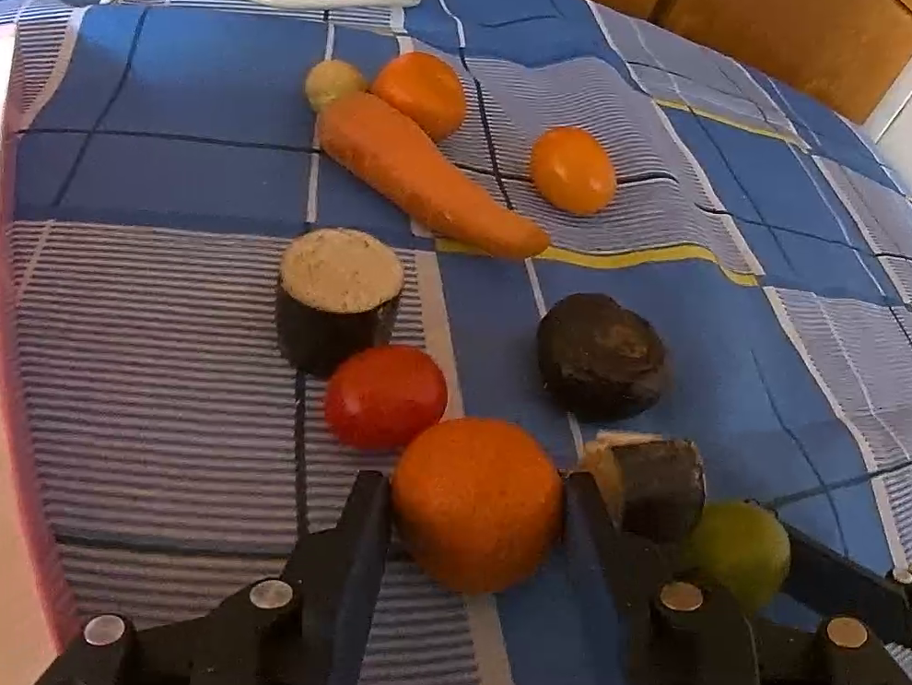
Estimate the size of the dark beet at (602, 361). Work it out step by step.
True size ≈ 4.0 cm
Edge pixels: (599, 293), (605, 422)
Size in the image = √((605 − 599)² + (422 − 293)²) = 129 px
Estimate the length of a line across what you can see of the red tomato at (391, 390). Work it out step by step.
True size ≈ 3.1 cm
Edge pixels: (333, 435), (433, 359)
Size in the image = √((433 − 333)² + (435 − 359)²) = 126 px
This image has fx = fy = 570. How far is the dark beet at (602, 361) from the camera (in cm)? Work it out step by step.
Depth = focal length × true size / size in the image = 570 × 4.0 / 129 = 17.7 cm
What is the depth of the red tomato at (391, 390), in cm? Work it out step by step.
Depth = focal length × true size / size in the image = 570 × 3.1 / 126 = 14.0 cm
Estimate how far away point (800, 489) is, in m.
0.168
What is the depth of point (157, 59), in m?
0.207
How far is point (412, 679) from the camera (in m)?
0.109
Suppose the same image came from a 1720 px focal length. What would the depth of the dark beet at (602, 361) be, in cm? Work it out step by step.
Depth = focal length × true size / size in the image = 1720 × 4.0 / 129 = 53.3 cm
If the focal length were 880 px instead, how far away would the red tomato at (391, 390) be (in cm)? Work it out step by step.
Depth = focal length × true size / size in the image = 880 × 3.1 / 126 = 21.7 cm
